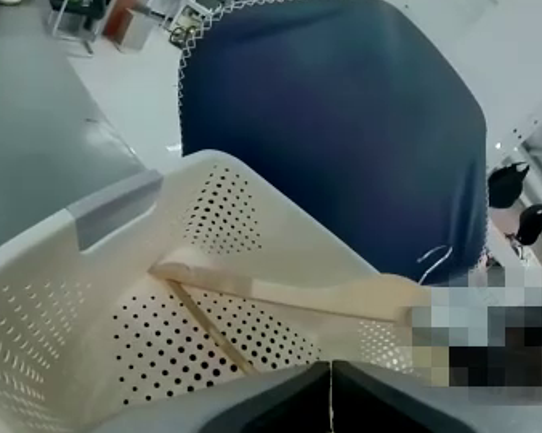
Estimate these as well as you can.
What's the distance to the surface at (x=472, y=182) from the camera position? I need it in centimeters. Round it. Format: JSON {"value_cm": 27}
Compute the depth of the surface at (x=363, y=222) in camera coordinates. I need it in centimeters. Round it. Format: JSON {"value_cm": 30}
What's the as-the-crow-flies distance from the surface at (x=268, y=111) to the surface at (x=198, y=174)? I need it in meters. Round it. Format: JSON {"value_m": 0.10}
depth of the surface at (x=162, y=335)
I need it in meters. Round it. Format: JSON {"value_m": 0.22}
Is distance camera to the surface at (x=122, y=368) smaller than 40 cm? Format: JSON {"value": true}
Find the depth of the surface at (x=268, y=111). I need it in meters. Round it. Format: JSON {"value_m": 0.26}
